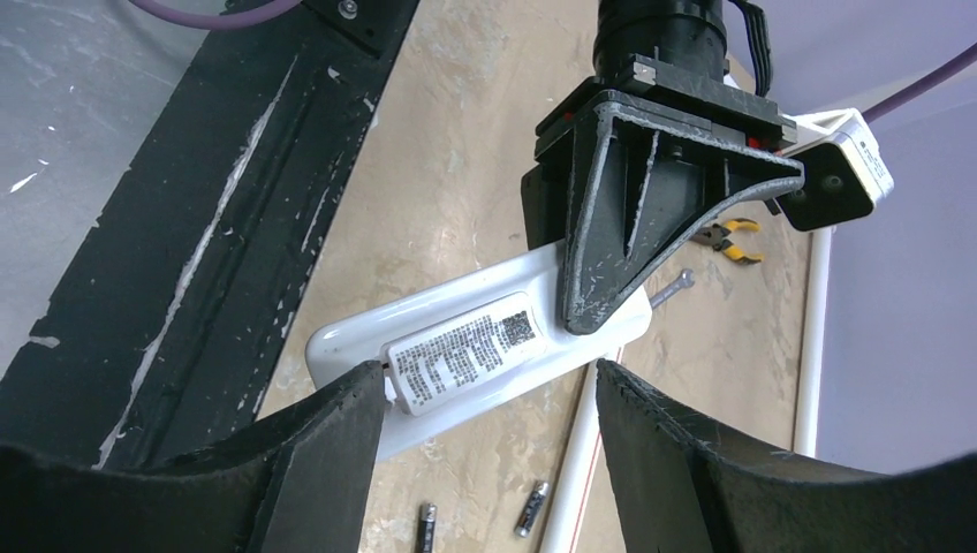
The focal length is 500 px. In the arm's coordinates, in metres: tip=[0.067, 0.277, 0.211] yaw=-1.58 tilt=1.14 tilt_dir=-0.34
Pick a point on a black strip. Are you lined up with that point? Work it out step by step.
Black strip: at (66, 385)
Where the gripper would land, going straight down: (460, 374)
Offset right in the image ≈ -0.114 m
Offset up in the image ≈ -0.002 m
Image right, in the arm's axes = (cos(yaw), sin(yaw)) = (cos(-1.58), sin(-1.58)) = (-0.009, -1.000)
Image up, in the arm's axes = (-sin(yaw), cos(yaw)) = (1.000, -0.009)
Move = offset right * image right + offset up * image up = -0.114 * (-0.009, -1.000) + (-0.002) * (1.000, -0.009) = (-0.001, 0.114) m
Goal = tip + move = (0.067, 0.277) + (-0.001, 0.114) = (0.066, 0.391) m
Length of the move = sqrt((-0.001)^2 + 0.114^2) = 0.114 m
Lined up (within 0.02 m)? 0.114 >= 0.02, so no
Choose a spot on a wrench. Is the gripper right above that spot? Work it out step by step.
Wrench: at (683, 282)
Where the gripper would land, going straight down: (460, 374)
Offset right in the image ≈ 0.386 m
Offset up in the image ≈ 0.114 m
Image right, in the arm's axes = (cos(yaw), sin(yaw)) = (cos(-1.58), sin(-1.58)) = (-0.009, -1.000)
Image up, in the arm's axes = (-sin(yaw), cos(yaw)) = (1.000, -0.009)
Move = offset right * image right + offset up * image up = 0.386 * (-0.009, -1.000) + 0.114 * (1.000, -0.009) = (0.111, -0.387) m
Goal = tip + move = (0.067, 0.277) + (0.111, -0.387) = (0.178, -0.110) m
Length of the move = sqrt(0.111^2 + (-0.387)^2) = 0.403 m
Lined up (within 0.02 m)? 0.403 >= 0.02, so no
